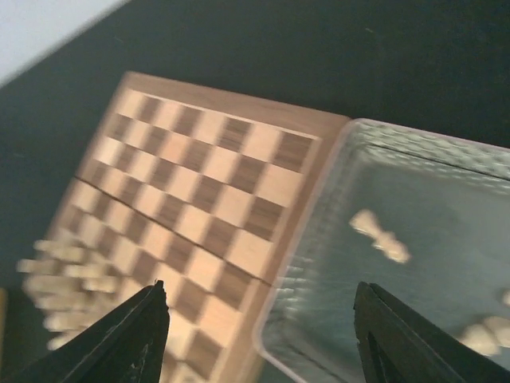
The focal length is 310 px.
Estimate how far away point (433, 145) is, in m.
0.201
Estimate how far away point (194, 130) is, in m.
0.307
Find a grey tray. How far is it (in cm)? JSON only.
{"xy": [436, 191], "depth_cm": 22.0}
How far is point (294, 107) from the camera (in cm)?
26.5
